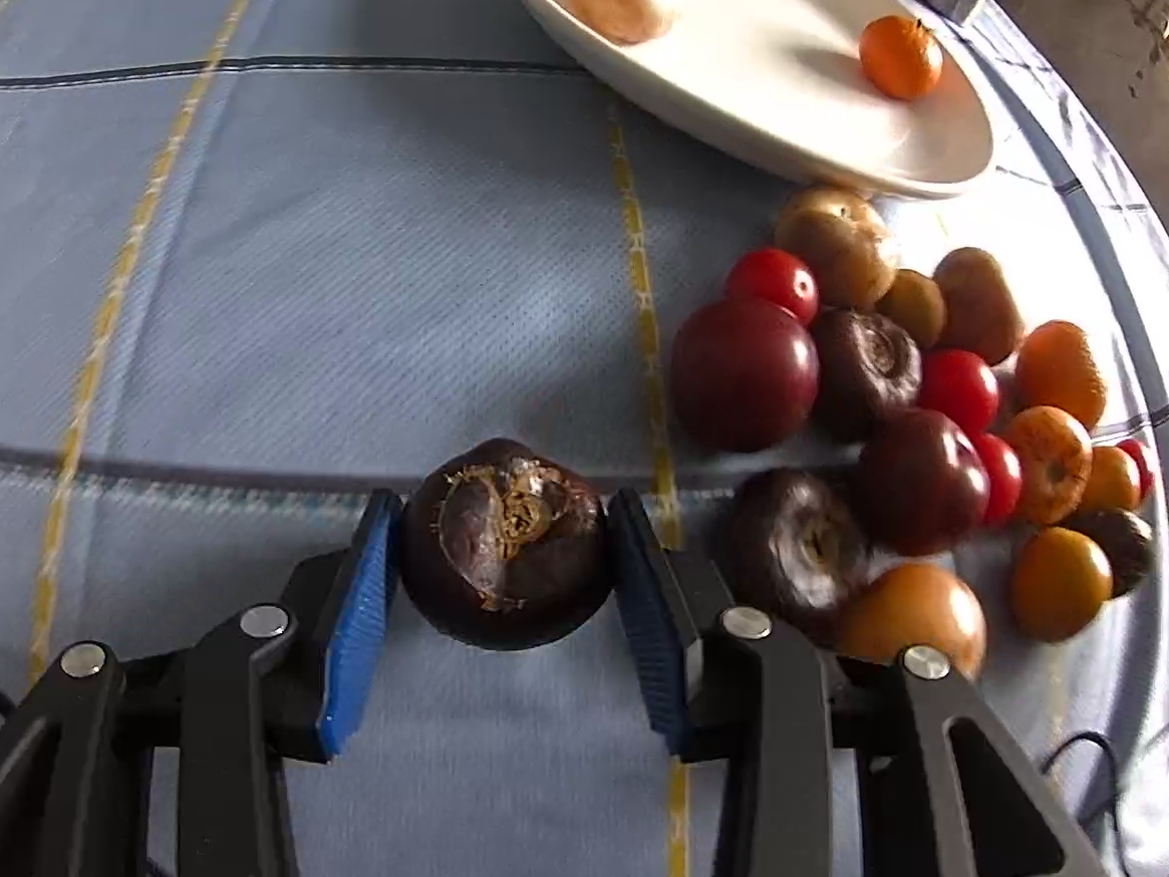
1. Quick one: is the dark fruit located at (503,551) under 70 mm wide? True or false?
true
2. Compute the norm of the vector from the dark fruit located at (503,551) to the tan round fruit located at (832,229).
136 mm
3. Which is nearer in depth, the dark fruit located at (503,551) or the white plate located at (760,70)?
the dark fruit
